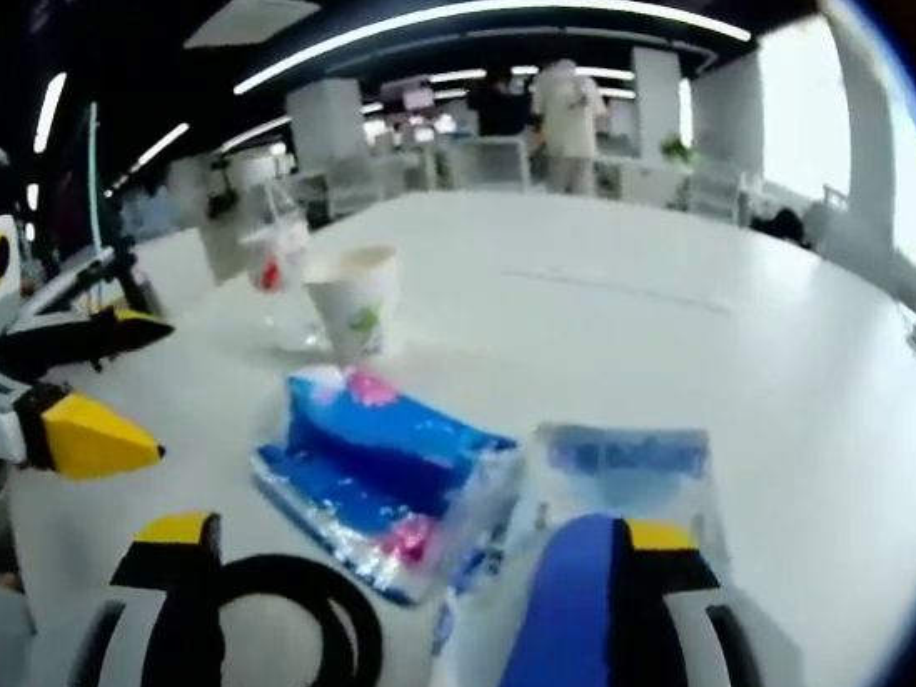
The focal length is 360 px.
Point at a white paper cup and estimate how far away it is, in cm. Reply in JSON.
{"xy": [351, 284], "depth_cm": 23.2}
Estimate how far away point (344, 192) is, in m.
2.647
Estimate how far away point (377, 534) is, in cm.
15.9
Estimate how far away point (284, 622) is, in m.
0.124
